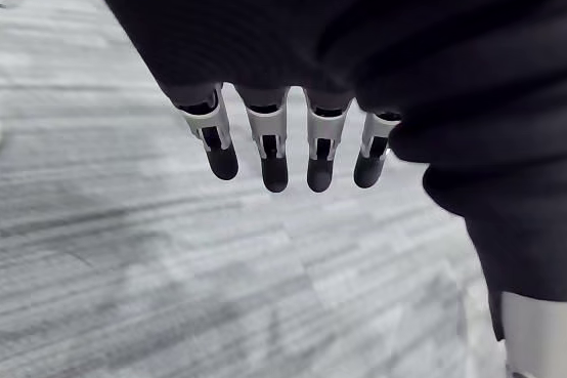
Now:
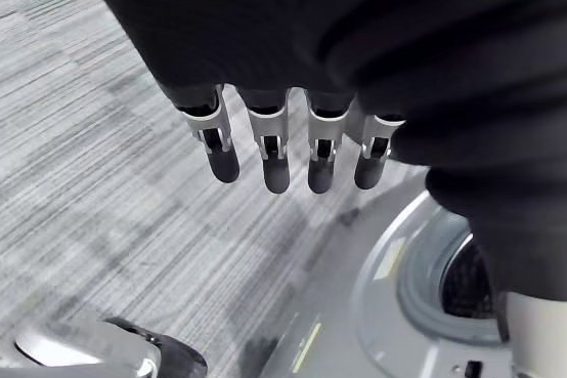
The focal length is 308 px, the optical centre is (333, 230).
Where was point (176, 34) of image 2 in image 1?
on the gripper
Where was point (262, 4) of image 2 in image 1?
on the gripper
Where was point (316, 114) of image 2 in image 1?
on the gripper
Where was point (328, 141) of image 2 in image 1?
on the gripper
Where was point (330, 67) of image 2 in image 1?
on the gripper
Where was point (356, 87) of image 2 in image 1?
on the gripper
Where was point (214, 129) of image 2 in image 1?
on the gripper
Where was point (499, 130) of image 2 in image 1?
on the gripper
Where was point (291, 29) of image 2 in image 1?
on the gripper
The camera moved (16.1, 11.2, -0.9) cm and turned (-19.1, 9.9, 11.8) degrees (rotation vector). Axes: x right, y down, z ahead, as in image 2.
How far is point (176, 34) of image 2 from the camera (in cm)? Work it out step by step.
In image 1: it moves with the camera, so can't triangulate
Estimated depth ≈ 7.1 cm
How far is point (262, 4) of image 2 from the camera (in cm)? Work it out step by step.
In image 1: it moves with the camera, so can't triangulate
Estimated depth ≈ 5.9 cm
